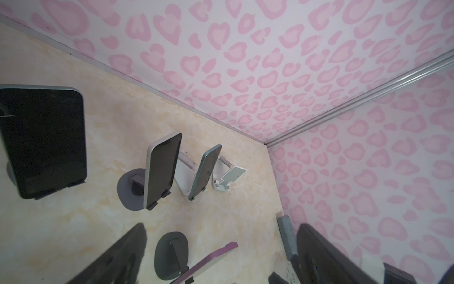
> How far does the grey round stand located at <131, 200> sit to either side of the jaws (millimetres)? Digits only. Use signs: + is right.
-190
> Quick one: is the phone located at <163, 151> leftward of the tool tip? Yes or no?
Yes.
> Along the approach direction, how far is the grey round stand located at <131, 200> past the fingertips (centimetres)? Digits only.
18.4
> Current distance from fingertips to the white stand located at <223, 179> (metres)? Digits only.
0.417
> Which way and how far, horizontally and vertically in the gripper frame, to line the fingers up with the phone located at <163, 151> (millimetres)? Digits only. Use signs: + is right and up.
(-94, -40)
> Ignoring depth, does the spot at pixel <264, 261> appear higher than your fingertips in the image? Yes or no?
No.
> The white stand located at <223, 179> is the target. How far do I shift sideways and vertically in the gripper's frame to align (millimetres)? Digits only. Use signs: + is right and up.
(4, -244)
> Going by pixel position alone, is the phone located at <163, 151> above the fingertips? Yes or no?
Yes.
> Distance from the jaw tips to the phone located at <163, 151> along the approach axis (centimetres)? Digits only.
15.8
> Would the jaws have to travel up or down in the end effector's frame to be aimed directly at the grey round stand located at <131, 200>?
down
